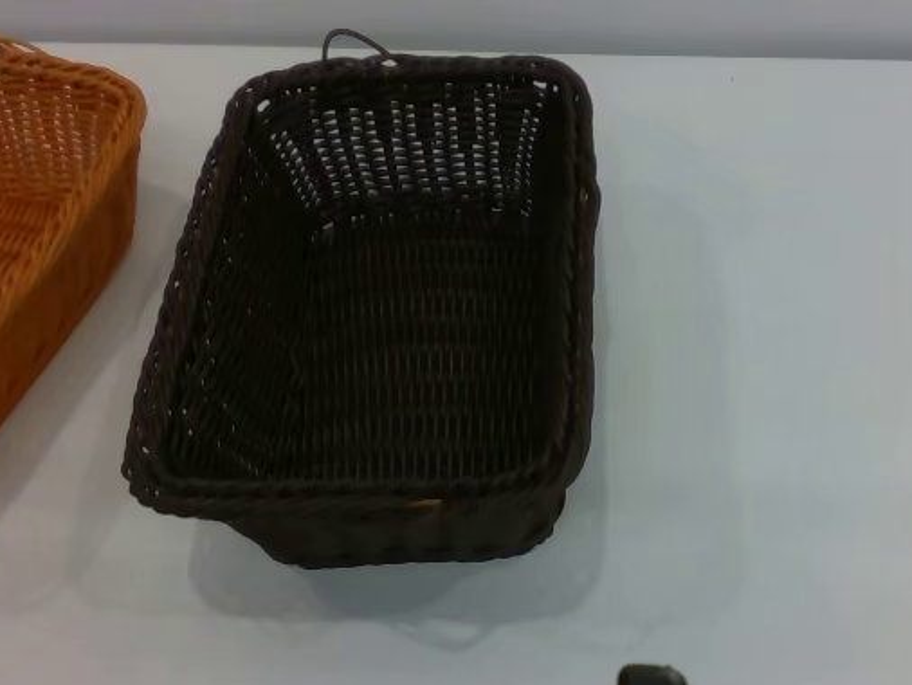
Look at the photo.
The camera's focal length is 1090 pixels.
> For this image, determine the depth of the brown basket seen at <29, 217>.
about 67.0 cm
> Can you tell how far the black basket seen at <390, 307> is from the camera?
about 61.2 cm
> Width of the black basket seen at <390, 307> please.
about 19.9 cm
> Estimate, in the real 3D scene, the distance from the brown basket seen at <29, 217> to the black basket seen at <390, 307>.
about 24.0 cm
